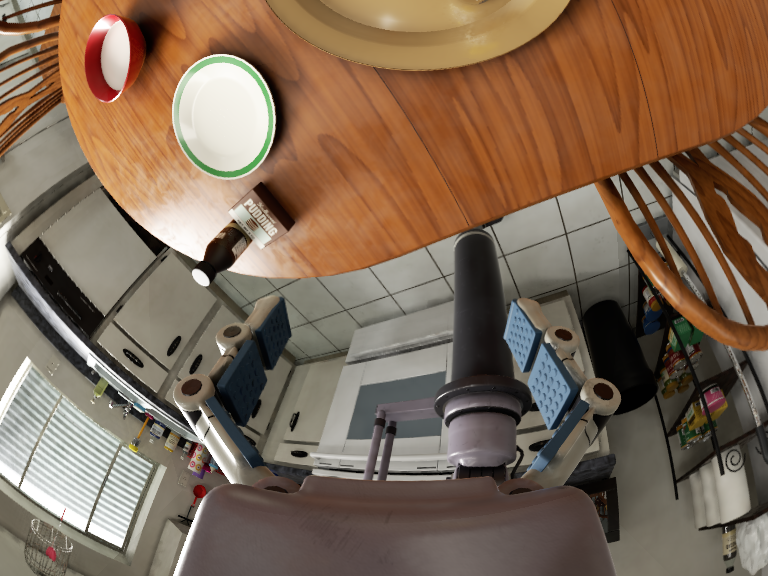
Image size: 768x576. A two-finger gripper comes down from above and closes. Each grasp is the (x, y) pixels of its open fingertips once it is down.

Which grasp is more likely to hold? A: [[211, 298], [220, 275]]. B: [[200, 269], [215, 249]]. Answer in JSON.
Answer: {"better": "B", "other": "finger_hits_object"}

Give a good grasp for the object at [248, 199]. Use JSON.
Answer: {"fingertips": [[195, 248], [226, 281]]}

